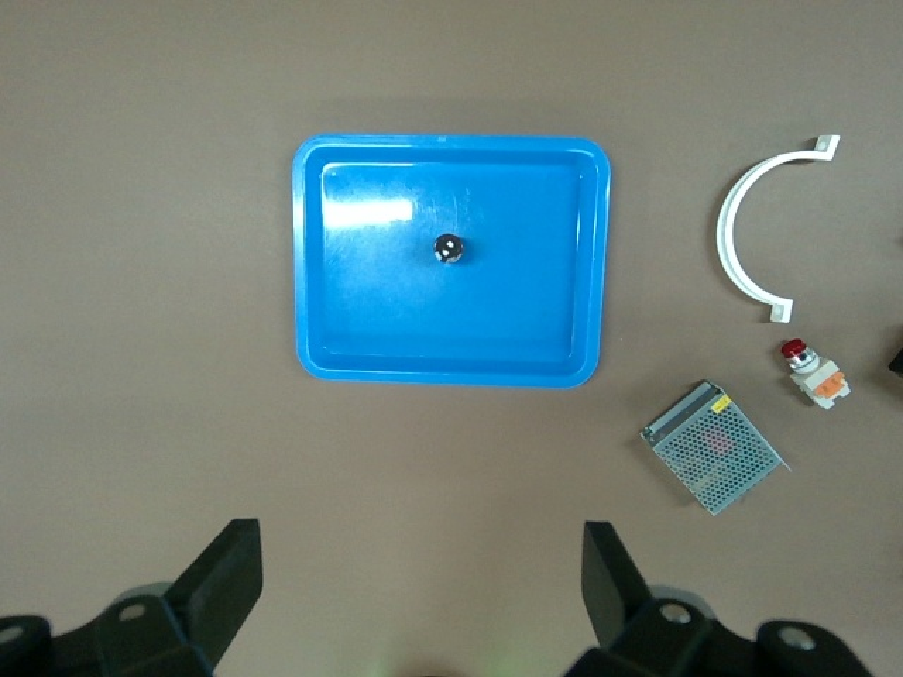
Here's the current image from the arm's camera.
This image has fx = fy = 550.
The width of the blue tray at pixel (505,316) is 33 centimeters.
